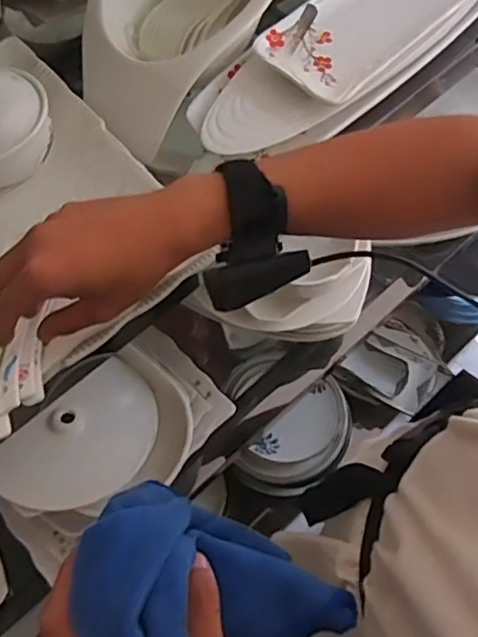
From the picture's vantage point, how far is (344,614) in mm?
364

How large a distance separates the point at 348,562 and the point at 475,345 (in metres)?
1.183

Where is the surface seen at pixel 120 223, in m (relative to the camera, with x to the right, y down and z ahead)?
(-0.073, -0.060, 0.356)

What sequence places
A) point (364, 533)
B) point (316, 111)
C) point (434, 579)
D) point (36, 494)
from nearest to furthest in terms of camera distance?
point (434, 579) → point (364, 533) → point (316, 111) → point (36, 494)

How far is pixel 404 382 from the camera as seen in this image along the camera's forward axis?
1.236m

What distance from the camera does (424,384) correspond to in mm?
1265

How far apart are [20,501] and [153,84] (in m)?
0.455

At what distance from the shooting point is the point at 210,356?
1.297m

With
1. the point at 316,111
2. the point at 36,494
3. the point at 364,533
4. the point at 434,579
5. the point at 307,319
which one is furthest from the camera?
the point at 307,319

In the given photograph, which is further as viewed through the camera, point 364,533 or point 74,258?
point 364,533

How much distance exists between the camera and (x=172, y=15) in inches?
22.07

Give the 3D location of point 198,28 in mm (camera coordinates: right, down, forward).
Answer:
(-41, -293, 558)

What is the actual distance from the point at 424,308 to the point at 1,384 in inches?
43.02

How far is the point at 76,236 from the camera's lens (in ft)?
1.158

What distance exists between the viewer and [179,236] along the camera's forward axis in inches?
13.95

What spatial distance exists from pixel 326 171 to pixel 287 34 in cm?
27.4

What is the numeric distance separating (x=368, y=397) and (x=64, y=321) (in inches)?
38.79

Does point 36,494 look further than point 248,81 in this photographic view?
Yes

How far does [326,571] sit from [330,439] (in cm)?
66.0

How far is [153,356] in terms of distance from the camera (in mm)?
832

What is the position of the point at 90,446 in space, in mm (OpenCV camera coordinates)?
(-174, 143, 708)

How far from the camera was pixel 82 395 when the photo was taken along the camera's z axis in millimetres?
731

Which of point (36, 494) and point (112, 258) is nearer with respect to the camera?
point (112, 258)
